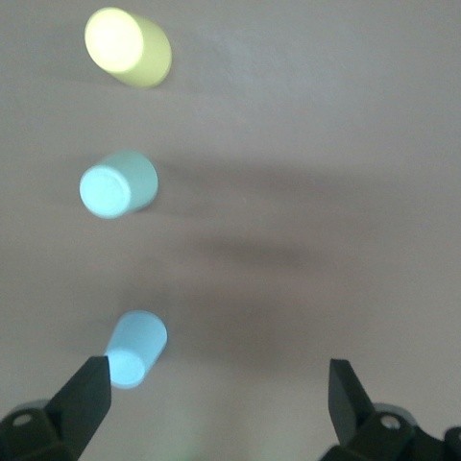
From the tips of the fingers, how far is it to the yellow cup near x=127, y=45? Use centimeters.
Answer:
Roughly 32.1 cm
From the tips of the fingers, how far is it to the light blue cup near x=118, y=186? Use centimeters.
Answer:
Roughly 28.1 cm
